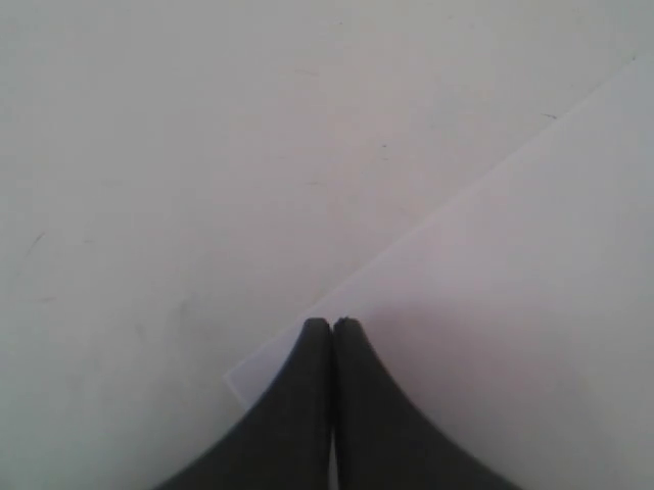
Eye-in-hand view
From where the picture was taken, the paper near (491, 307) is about 16 centimetres away.
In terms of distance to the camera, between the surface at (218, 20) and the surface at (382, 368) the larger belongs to the surface at (218, 20).
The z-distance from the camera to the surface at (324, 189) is 16 centimetres.
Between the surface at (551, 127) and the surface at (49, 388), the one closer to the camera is the surface at (49, 388).
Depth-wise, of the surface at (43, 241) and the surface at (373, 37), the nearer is the surface at (43, 241).
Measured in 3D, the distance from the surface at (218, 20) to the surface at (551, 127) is 14 centimetres.
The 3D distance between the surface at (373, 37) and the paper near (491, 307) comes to 11 centimetres.
